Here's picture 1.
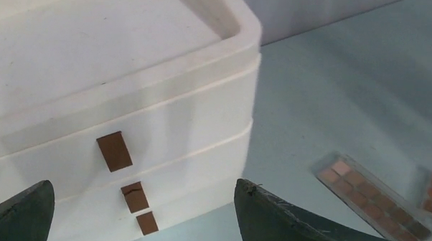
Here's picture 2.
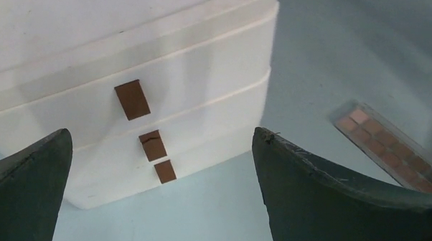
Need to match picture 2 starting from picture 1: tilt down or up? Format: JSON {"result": "down"}
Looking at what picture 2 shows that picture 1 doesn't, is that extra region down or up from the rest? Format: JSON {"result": "down"}
